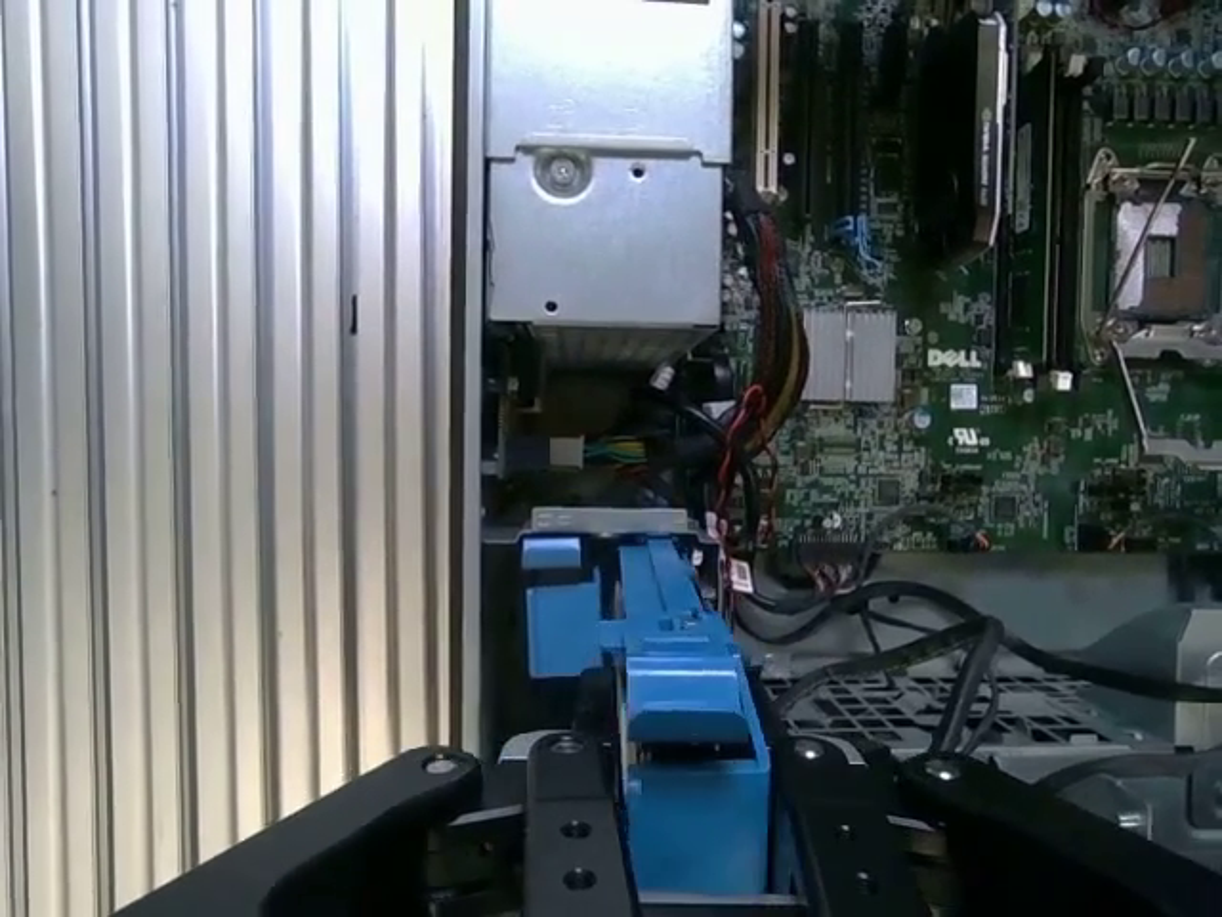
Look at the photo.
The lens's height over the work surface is 36.2 centimetres.
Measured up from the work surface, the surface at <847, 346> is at 2.3 centimetres.
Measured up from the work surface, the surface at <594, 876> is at 28.1 centimetres.
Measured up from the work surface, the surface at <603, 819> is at 26.9 centimetres.
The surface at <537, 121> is 16.2 centimetres above the work surface.
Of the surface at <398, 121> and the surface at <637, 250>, the surface at <398, 121> is lower.
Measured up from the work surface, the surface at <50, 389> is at 0.0 centimetres.
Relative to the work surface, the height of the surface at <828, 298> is 2.1 centimetres.
